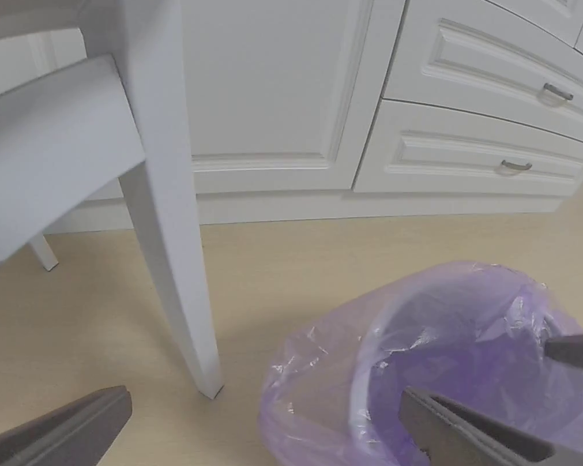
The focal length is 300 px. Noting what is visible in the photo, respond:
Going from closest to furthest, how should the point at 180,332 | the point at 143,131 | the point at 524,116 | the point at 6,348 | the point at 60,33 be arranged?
the point at 143,131 → the point at 180,332 → the point at 60,33 → the point at 6,348 → the point at 524,116

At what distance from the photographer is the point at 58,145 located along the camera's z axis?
0.067 meters

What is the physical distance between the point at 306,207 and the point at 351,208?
3.78 inches

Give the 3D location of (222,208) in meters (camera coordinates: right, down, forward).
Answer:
(-0.125, -0.046, 0.536)

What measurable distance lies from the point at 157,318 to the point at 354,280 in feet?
1.093

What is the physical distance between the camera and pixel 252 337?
1.373ft

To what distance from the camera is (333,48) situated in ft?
1.191

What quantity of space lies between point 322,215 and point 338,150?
0.511ft

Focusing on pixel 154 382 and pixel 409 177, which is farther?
pixel 409 177

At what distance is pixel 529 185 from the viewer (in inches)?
26.16

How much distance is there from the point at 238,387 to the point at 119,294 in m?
0.242

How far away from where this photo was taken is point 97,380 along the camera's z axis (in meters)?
0.328

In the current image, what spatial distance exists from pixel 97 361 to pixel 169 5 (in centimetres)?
43.7

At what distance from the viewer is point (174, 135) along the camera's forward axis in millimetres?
108

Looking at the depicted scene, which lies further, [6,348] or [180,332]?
[6,348]

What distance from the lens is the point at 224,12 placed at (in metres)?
0.303

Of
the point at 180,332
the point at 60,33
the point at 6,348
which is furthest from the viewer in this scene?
the point at 6,348

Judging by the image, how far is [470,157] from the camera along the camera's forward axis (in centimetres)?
55.2

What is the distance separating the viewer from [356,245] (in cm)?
58.1

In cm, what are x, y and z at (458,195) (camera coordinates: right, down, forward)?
(38.5, -8.7, 64.4)

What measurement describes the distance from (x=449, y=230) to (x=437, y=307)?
1.714ft

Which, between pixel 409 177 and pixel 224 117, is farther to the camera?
pixel 409 177

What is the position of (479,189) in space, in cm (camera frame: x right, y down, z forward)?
(43.3, -10.2, 63.0)
